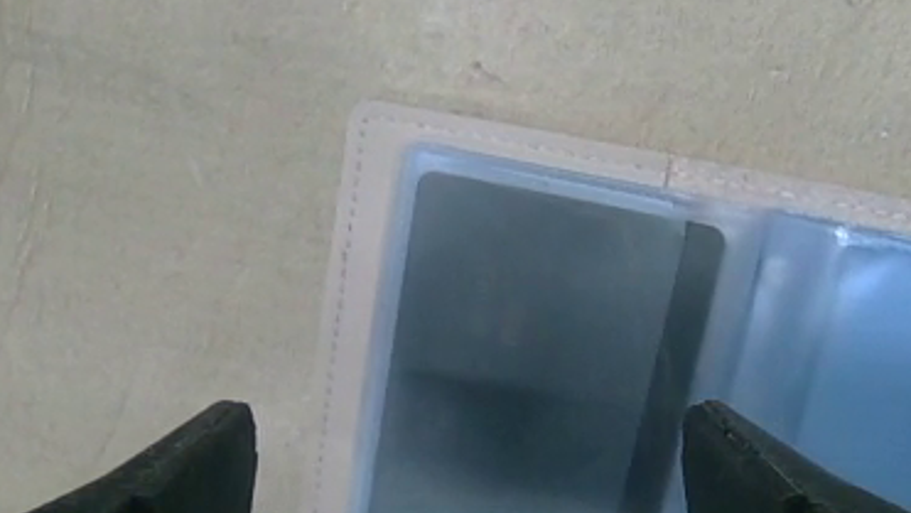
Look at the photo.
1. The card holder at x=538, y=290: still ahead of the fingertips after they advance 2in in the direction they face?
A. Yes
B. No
B
